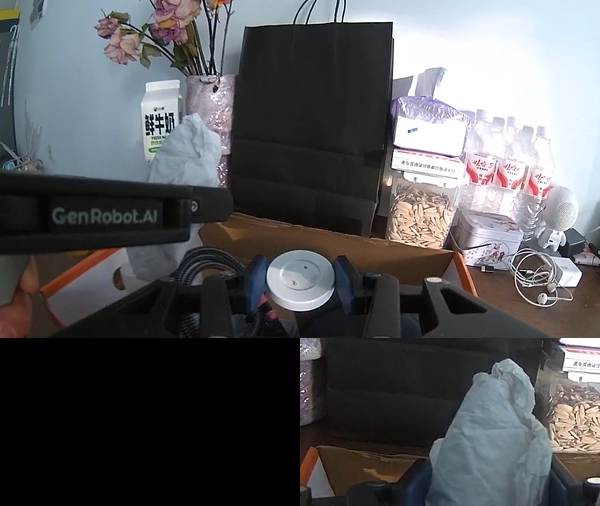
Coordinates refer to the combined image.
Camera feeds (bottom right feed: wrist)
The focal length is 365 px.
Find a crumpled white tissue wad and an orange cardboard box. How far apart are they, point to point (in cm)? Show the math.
Crumpled white tissue wad: at (490, 466), depth ≈ 12.5 cm
Orange cardboard box: at (307, 466), depth ≈ 25.1 cm
Gap across the image ≈ 14.5 cm
Depth gap = 25.1 - 12.5 = 12.6 cm
Straight-line distance = √(gap across the image² + depth gap²) = √(14.5² + 12.6²) = 19.2 cm
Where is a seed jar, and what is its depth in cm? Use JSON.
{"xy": [580, 413], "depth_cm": 45.6}
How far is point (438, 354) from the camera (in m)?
0.424
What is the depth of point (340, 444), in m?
0.420
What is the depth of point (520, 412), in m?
0.136
